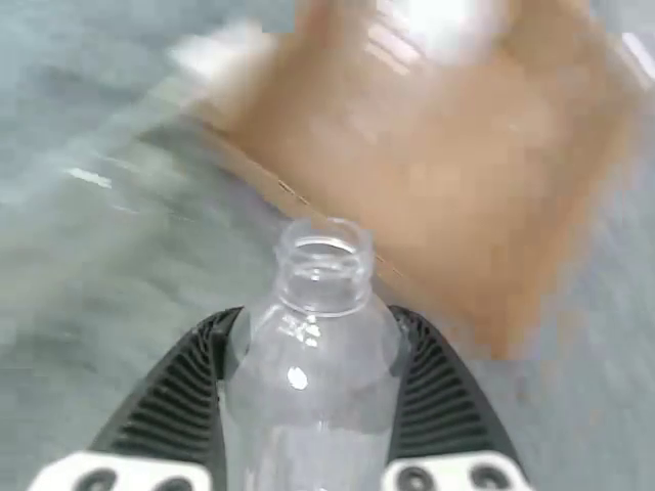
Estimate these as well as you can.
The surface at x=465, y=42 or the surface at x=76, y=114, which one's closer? The surface at x=76, y=114.
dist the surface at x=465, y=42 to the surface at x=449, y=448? Roughly 25.9 centimeters.
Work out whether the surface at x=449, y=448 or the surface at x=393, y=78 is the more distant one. The surface at x=393, y=78.
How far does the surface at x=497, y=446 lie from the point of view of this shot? Roughly 8.3 centimeters.
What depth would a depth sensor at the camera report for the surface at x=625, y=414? Roughly 26.8 centimeters.
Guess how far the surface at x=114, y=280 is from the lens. Roughly 22.1 centimeters.
